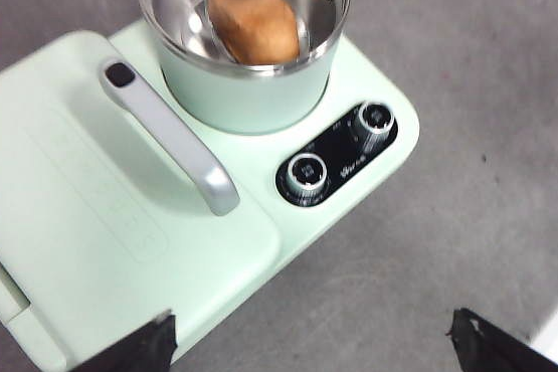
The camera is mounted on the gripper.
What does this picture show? A pale green countertop cooking appliance with a lidded section, a metal-lined pot holding a brown rounded item, and two control knobs sits on a grey surface.
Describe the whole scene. A mint-green kitchen appliance sits at an angle on a mottled grey surface, with a closed lid on the left and an open pot at the top. A brown, rounded food-like item is in the pot, and a black panel with two knobs is beside it. Dark gripper tips are visible along the bottom edge.
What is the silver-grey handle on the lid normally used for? It is used for lifting and closing the lid.
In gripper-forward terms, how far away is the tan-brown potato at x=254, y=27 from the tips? Approximately 10.3 inches
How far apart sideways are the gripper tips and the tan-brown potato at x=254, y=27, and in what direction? Left: 1.8 inches
